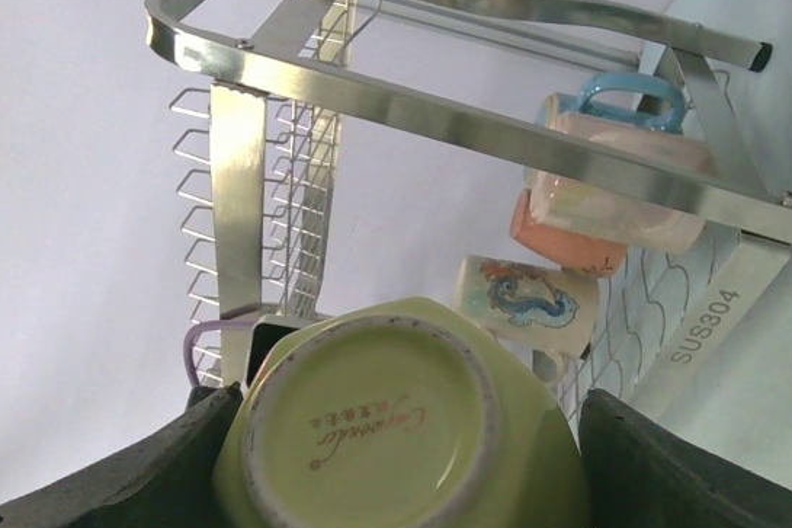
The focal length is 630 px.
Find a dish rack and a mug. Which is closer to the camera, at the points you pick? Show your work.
Dish rack: pixel (278, 99), depth ≈ 34.2 cm
Mug: pixel (401, 488), depth ≈ 10.3 cm
Comparison: 10.3 < 34.2
Closer: mug
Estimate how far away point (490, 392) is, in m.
0.107
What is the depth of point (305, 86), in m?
0.316
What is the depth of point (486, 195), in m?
0.905
